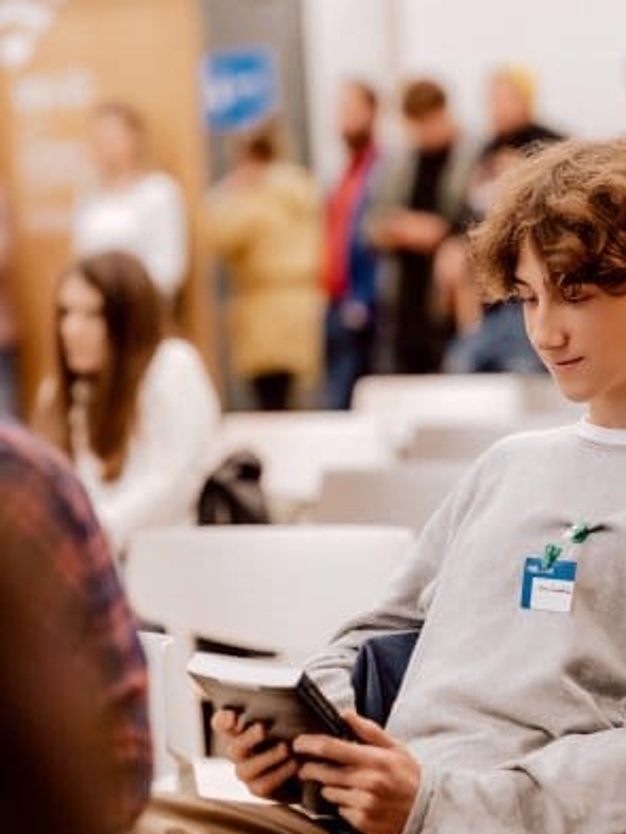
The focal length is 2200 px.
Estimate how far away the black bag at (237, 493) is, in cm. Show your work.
Edge pixels: (195, 508), (269, 508)
Actual size: about 14.2 cm
Size in the image = 269 - 195 = 74 px
Depth = focal length * actual size / size in the image = 2200 * 14.2 / 74 = 422.2 cm
